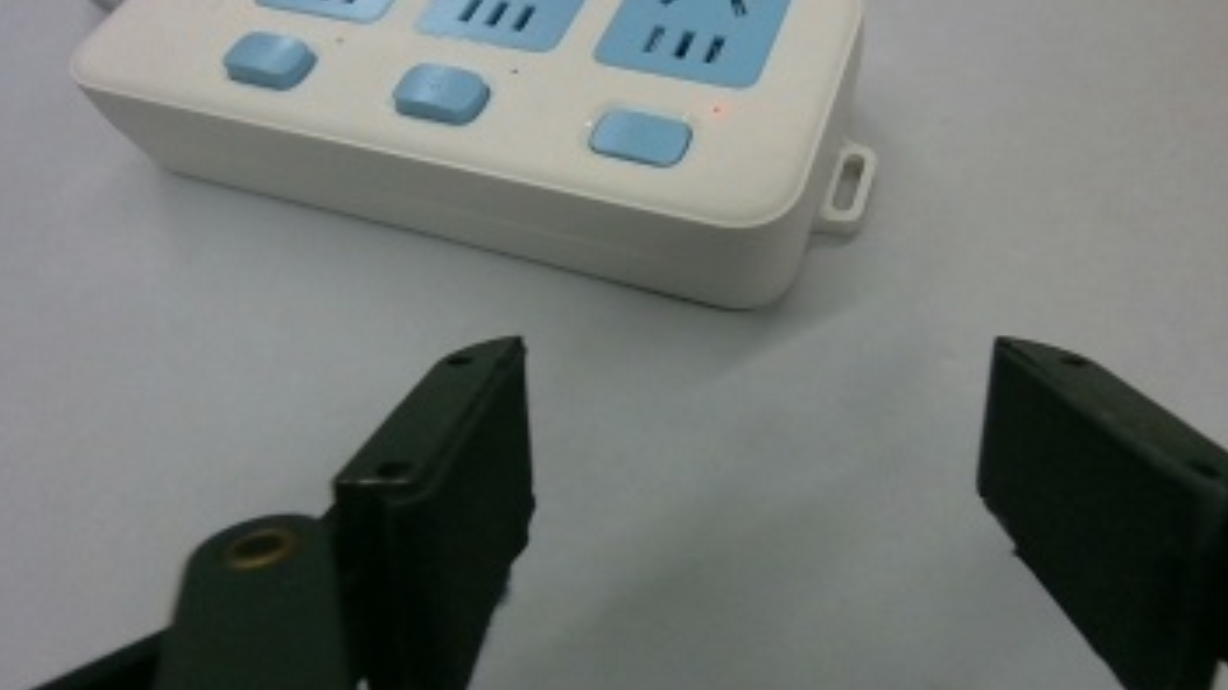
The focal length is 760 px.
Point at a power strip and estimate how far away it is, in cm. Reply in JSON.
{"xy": [558, 99], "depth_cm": 14.7}
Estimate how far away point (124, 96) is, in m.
0.16
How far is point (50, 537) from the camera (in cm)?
14.2
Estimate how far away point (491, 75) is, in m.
0.15
